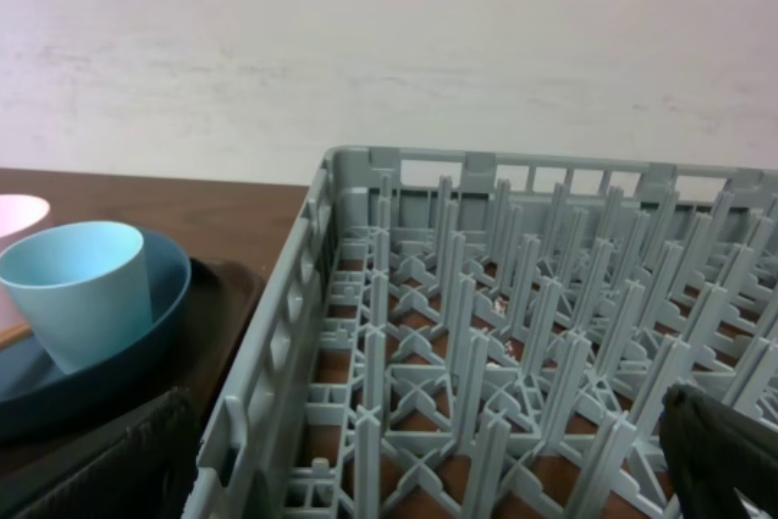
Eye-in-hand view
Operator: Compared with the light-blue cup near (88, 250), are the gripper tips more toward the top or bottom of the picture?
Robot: bottom
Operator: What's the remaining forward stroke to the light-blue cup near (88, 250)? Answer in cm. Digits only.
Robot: 21.0
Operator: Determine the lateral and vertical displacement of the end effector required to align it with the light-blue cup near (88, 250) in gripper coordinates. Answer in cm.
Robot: 22.2 to the left and 5.3 down
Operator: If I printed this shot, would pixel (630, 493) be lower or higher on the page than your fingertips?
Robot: lower
